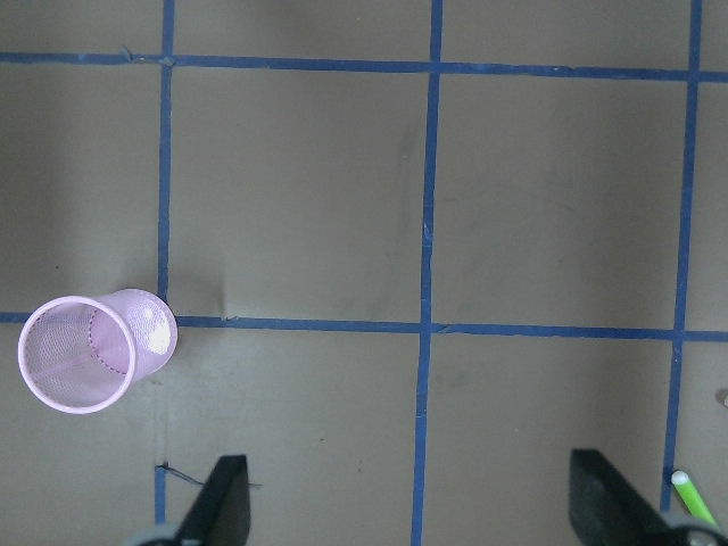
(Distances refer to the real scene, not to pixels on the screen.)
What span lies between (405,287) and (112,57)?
0.34 meters

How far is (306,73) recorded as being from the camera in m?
0.48

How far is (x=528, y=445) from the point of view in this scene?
0.51 meters

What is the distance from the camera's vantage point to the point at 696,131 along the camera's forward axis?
1.596 ft

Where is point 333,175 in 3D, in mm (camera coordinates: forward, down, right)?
(488, -90, -30)

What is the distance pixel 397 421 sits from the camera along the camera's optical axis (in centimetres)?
50.3

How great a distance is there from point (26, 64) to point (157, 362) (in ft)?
0.98

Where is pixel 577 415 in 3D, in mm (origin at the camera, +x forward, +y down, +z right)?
(503, 136, 200)

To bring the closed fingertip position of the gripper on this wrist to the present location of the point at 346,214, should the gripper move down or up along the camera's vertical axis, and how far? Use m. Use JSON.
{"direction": "up", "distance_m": 0.112}

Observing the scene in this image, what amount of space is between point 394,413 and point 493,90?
314 mm

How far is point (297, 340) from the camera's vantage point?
498mm

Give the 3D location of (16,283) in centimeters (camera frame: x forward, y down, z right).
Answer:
(49.3, 1.0, -32.7)

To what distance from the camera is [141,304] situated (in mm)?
451

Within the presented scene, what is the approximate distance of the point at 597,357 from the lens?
0.50 meters

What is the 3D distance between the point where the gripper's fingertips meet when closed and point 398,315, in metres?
0.34

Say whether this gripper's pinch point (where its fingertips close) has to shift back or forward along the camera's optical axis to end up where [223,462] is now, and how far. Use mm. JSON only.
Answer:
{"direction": "back", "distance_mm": 20}

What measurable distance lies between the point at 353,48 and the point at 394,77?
46 mm

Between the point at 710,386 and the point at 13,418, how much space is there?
664mm

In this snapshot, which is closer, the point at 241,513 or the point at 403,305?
the point at 241,513

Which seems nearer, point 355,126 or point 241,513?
point 241,513

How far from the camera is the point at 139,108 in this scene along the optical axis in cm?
48.3

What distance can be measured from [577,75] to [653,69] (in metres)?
0.07

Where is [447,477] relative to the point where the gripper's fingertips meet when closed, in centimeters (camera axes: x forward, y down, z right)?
(34.6, 13.8, 6.6)

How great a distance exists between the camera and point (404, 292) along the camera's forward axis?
0.49 m

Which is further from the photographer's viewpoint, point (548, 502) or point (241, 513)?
point (548, 502)
